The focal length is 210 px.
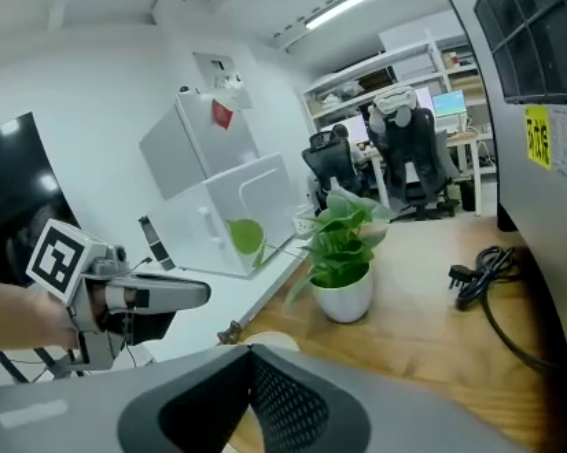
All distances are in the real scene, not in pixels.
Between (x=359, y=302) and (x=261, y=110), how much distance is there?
2.248 m

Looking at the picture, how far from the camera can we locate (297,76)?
3009 millimetres

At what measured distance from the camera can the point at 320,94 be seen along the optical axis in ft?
9.946

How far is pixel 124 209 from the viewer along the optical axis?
109.2 cm

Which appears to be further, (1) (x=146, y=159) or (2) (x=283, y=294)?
(1) (x=146, y=159)

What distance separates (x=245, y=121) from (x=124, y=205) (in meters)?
0.951

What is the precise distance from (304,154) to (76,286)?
2.212 metres

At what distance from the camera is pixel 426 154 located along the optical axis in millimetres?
1379

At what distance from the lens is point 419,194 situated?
1507mm

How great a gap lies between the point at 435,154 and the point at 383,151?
39.2cm

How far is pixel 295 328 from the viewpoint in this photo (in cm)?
33.4

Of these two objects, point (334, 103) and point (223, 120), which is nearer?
point (223, 120)

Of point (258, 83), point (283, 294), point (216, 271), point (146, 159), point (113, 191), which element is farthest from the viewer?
point (258, 83)

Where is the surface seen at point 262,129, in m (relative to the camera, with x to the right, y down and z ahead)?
(-0.192, -0.996, 2.051)

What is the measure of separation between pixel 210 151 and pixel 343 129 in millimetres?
1673

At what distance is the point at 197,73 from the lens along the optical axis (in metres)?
1.469

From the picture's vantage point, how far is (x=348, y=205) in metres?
0.267

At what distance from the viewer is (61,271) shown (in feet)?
0.403

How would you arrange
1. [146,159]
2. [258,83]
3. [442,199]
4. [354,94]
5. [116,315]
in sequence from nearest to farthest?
1. [116,315]
2. [146,159]
3. [442,199]
4. [258,83]
5. [354,94]

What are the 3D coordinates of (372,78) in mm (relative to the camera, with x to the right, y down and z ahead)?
(1858, -2985, 3718)

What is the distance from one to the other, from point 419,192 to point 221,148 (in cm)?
145.5

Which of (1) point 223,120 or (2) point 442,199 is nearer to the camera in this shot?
(1) point 223,120

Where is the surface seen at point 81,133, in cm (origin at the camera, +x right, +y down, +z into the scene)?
(-122.2, -62.6, 89.7)
